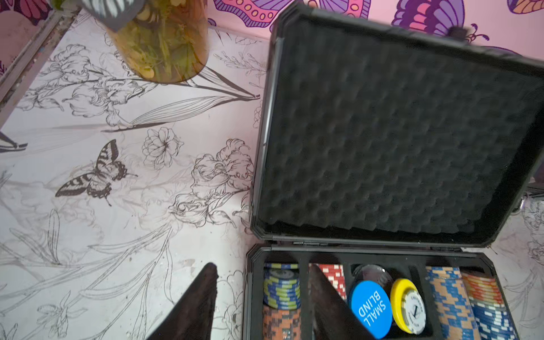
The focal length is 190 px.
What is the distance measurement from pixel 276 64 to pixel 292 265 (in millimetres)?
186

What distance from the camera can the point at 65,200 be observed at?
0.779 feet

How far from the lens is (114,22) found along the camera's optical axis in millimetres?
157

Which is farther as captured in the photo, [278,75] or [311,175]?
[311,175]

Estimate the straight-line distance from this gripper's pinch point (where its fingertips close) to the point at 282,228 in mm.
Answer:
127

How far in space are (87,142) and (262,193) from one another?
0.842 ft

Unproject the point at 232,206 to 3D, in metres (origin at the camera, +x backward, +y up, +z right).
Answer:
(-0.271, -0.053, -0.044)

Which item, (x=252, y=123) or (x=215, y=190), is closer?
(x=215, y=190)

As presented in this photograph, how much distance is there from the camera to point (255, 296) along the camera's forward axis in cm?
19.0

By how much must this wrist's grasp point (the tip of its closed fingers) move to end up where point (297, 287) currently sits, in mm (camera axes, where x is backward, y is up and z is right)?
(-101, -66, 36)

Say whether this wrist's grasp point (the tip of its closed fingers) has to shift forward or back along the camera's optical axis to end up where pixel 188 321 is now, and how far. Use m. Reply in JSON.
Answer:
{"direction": "back", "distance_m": 0.037}

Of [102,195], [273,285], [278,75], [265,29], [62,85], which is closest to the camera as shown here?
[278,75]

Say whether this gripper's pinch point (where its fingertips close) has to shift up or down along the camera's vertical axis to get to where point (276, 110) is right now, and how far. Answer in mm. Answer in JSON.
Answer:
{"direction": "up", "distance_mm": 102}

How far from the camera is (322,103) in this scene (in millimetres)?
193

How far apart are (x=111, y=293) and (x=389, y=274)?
32.8 cm

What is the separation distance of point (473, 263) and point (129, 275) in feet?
1.440

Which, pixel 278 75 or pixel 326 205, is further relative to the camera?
pixel 326 205

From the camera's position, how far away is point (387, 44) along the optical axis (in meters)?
0.176

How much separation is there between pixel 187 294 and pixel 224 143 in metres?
0.249

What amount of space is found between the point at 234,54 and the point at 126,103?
0.671 feet

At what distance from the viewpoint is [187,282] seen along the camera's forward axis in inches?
9.10

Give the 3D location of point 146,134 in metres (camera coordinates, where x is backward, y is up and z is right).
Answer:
(-0.285, 0.045, -0.173)

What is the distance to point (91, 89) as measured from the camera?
0.293 m

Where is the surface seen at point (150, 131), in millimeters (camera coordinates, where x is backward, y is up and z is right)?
(-287, 49, -168)

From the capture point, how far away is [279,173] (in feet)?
0.688

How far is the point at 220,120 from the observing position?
31.4 centimetres

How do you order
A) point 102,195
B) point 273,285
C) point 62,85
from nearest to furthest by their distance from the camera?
point 273,285 → point 102,195 → point 62,85
